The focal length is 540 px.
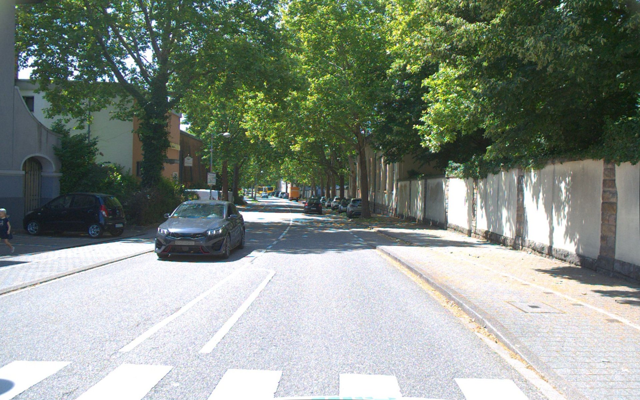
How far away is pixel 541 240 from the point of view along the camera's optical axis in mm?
14527

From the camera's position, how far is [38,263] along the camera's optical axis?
12.0 meters

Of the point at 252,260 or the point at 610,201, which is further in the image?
the point at 252,260

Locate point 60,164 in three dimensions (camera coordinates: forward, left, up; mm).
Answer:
(23054, 11331, 1297)

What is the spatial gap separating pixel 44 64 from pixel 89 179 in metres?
5.16

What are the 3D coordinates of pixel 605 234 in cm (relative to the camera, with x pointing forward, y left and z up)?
(1091, -568, -74)

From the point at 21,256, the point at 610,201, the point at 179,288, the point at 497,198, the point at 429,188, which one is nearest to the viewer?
the point at 179,288

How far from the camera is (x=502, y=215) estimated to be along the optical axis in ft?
59.3

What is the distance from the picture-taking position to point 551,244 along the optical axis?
541 inches

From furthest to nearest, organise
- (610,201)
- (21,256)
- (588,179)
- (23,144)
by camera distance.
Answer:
(23,144)
(21,256)
(588,179)
(610,201)

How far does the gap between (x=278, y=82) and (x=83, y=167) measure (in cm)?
939

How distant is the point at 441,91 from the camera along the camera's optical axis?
22624 millimetres

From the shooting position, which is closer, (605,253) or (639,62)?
(639,62)

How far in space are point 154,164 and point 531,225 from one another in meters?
18.4

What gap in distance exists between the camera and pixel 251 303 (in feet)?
25.9

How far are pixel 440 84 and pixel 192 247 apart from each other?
541 inches

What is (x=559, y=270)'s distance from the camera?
449 inches

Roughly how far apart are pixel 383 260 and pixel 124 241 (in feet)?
30.4

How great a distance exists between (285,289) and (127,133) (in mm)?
25738

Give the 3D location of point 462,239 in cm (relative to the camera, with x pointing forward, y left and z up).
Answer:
(2067, -529, -155)

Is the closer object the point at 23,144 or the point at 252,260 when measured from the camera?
the point at 252,260

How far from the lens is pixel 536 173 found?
1496 centimetres

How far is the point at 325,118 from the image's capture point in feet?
115
